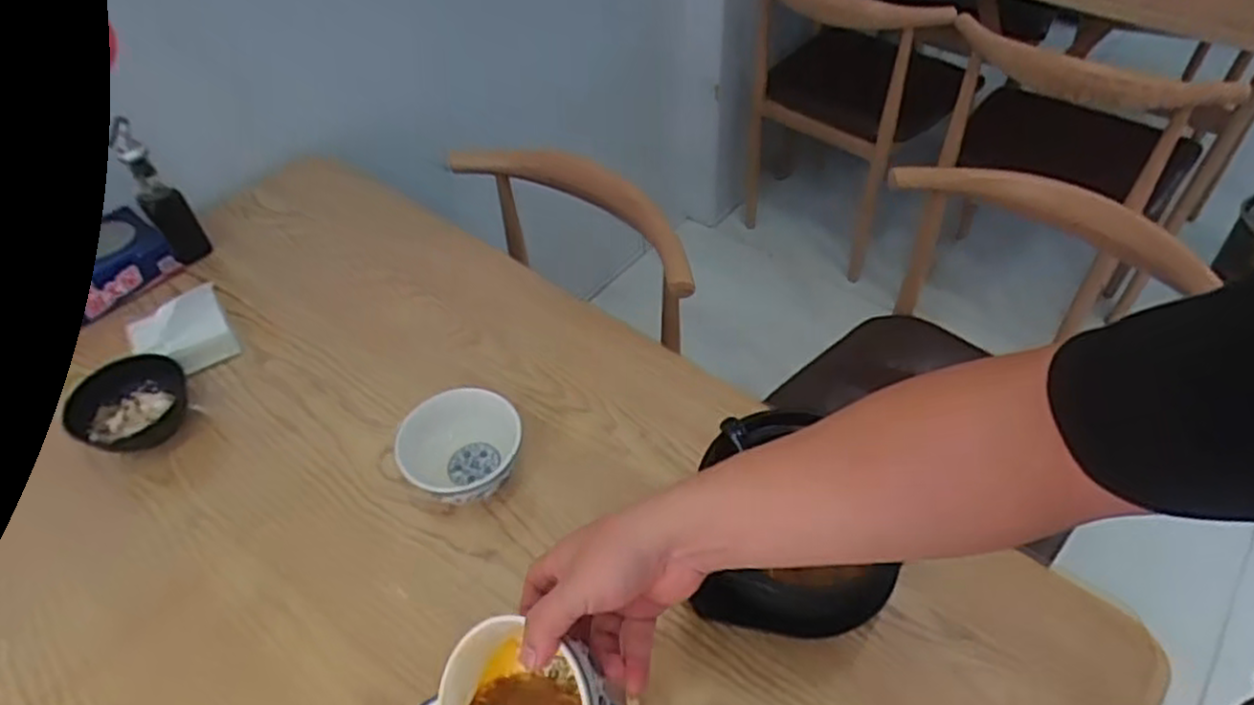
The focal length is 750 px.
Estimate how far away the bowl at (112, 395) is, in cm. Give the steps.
Opposite edges: (64, 403), (188, 403)
Actual span ≈ 12.6 cm
Span in pixels = 188 − 64 = 124 px
Depth = focal length × actual span ÷ span in pixels = 750 × 12.6 ÷ 124 = 76.2 cm
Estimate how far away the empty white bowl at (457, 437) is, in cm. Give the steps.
Opposite edges: (393, 444), (521, 444)
Actual span ≈ 12.2 cm
Span in pixels = 521 − 393 = 128 px
Depth = focal length × actual span ÷ span in pixels = 750 × 12.2 ÷ 128 = 71.5 cm
